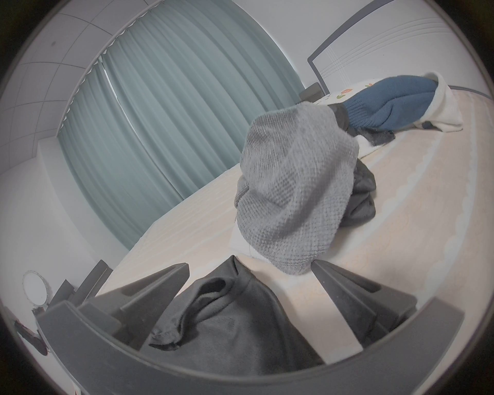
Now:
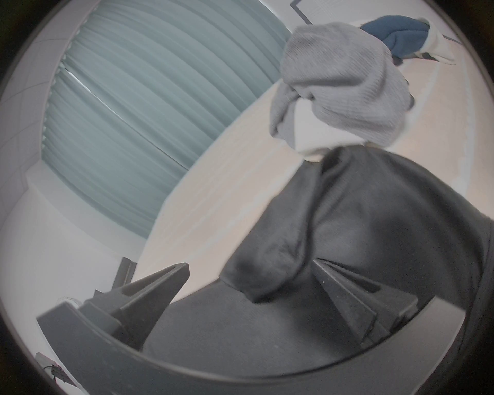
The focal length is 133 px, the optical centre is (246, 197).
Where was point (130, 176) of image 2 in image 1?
[131, 188]
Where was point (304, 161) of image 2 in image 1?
[233, 257]
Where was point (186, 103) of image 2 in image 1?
[196, 138]
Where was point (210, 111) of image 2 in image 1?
[216, 151]
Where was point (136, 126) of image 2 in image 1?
[148, 146]
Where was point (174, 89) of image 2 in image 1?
[189, 122]
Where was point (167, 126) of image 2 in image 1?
[174, 154]
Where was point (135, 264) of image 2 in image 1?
[111, 270]
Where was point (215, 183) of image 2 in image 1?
[185, 235]
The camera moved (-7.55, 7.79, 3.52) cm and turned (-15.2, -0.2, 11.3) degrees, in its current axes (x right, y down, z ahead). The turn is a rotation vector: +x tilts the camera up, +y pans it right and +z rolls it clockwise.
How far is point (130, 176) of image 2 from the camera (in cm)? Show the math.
Same point in image 1: (131, 188)
Lens distortion: too large to triangulate
Depth: about 123.6 cm
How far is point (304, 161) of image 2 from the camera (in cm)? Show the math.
Same point in image 1: (233, 257)
Lens distortion: small
Corrected for the turn = (233, 257) rotated by (15.2, 0.2, -11.3) degrees = (242, 220)
Parallax in x = 242 - 304 = -62 px
Pixels from centre = 242 - 246 = -4 px
Depth = (focal length * move right - pixels from centre * move ahead) / parallax = (133 * (-7.55) - (-4) * 3.52) / (-62) = (-1004.15 - (-14.08)) / (-62) = -990.07 / (-62) = 16.0 cm
